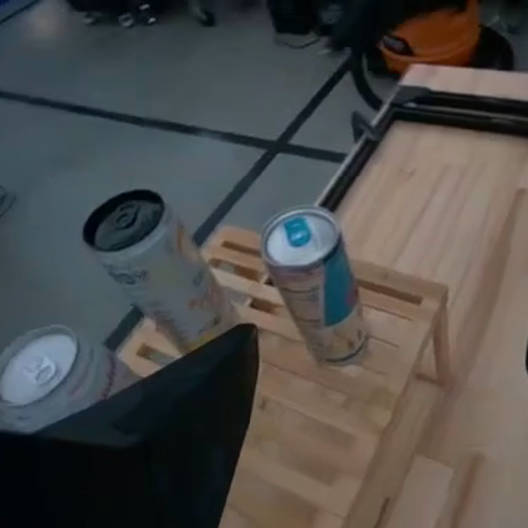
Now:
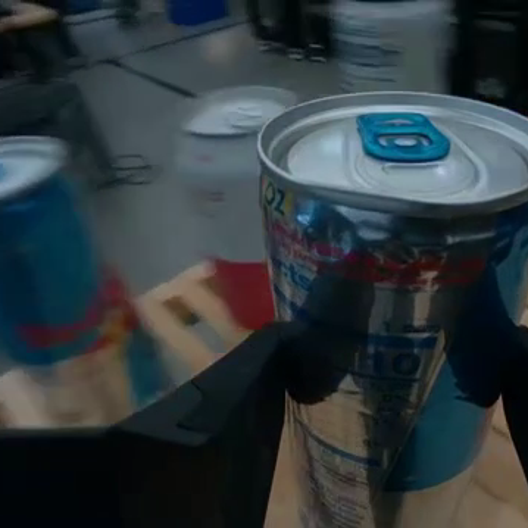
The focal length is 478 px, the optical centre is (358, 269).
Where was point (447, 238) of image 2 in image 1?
moved
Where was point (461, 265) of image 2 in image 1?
moved
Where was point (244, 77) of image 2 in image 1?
[78, 61]
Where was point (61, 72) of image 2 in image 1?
out of view
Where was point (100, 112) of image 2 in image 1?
out of view
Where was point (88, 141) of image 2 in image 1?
out of view
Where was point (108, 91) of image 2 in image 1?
out of view
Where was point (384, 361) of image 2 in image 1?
moved
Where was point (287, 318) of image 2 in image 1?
on the gripper
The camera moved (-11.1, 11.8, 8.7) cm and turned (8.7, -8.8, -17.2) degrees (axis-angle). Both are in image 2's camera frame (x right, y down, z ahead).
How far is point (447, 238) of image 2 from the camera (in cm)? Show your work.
Same point in image 1: it moved, so can't triangulate
Depth ≈ 6.4 cm
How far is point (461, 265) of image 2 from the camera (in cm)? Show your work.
Same point in image 1: it moved, so can't triangulate
Depth ≈ 6.7 cm
